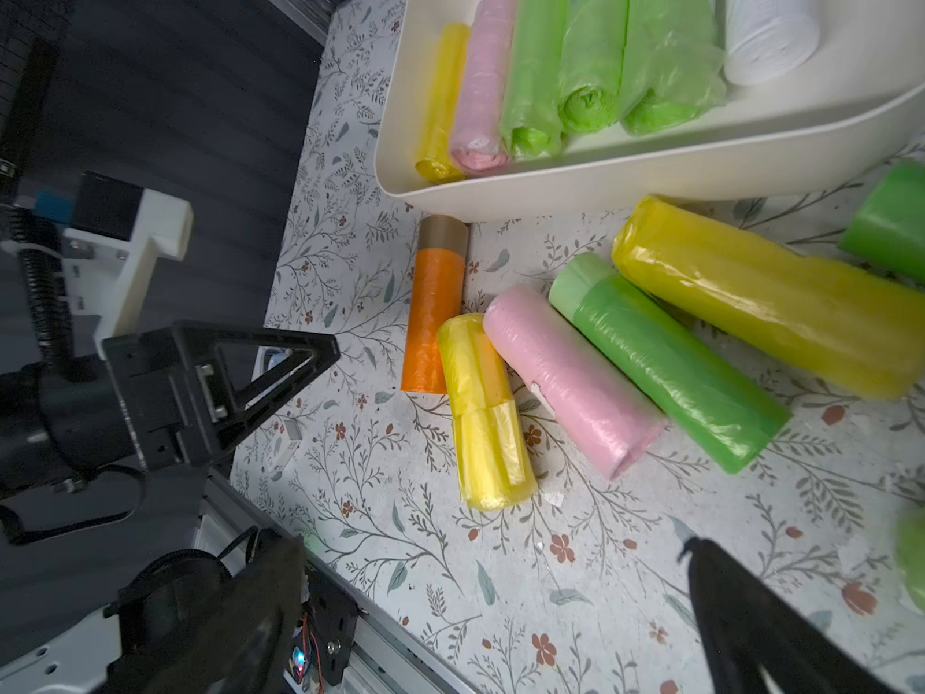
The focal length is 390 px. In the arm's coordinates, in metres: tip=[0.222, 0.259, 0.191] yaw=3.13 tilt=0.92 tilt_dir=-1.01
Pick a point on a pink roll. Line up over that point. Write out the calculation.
Pink roll: pixel (606, 415)
Where the gripper would land: (673, 499)
Offset right in the picture ≈ -0.021 m
Offset up in the picture ≈ 0.045 m
Picture right, in the arm's axes = (cos(yaw), sin(yaw)) = (cos(3.13), sin(3.13)) = (-1.000, 0.012)
Picture up, in the arm's axes = (-sin(yaw), cos(yaw)) = (-0.012, -1.000)
Move = offset right × picture right + offset up × picture up = -0.021 × (-1.000, 0.012) + 0.045 × (-0.012, -1.000) = (0.020, -0.045) m
Goal = tip + move = (0.222, 0.259) + (0.020, -0.045) = (0.242, 0.214) m
Length of the move = √(0.020² + (-0.045)²) = 0.049 m
Already lined up (within 0.02 m)? 0.049 ≥ 0.02, so no
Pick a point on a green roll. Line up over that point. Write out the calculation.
Green roll: pixel (729, 415)
Where the gripper would land: (673, 499)
Offset right in the picture ≈ 0.040 m
Offset up in the picture ≈ 0.042 m
Picture right, in the arm's axes = (cos(yaw), sin(yaw)) = (cos(3.13), sin(3.13)) = (-1.000, 0.012)
Picture up, in the arm's axes = (-sin(yaw), cos(yaw)) = (-0.012, -1.000)
Move = offset right × picture right + offset up × picture up = 0.040 × (-1.000, 0.012) + 0.042 × (-0.012, -1.000) = (-0.041, -0.042) m
Goal = tip + move = (0.222, 0.259) + (-0.041, -0.042) = (0.181, 0.217) m
Length of the move = √((-0.041)² + (-0.042)²) = 0.059 m
Already lined up (within 0.02 m)? 0.059 ≥ 0.02, so no
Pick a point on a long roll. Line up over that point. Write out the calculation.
Long roll: pixel (857, 328)
Where the gripper would land: (673, 499)
Offset right in the picture ≈ 0.093 m
Offset up in the picture ≈ 0.074 m
Picture right, in the arm's axes = (cos(yaw), sin(yaw)) = (cos(3.13), sin(3.13)) = (-1.000, 0.012)
Picture up, in the arm's axes = (-sin(yaw), cos(yaw)) = (-0.012, -1.000)
Move = offset right × picture right + offset up × picture up = 0.093 × (-1.000, 0.012) + 0.074 × (-0.012, -1.000) = (-0.094, -0.073) m
Goal = tip + move = (0.222, 0.259) + (-0.094, -0.073) = (0.128, 0.186) m
Length of the move = √((-0.094)² + (-0.073)²) = 0.119 m
Already lined up (within 0.02 m)? 0.119 ≥ 0.02, so no
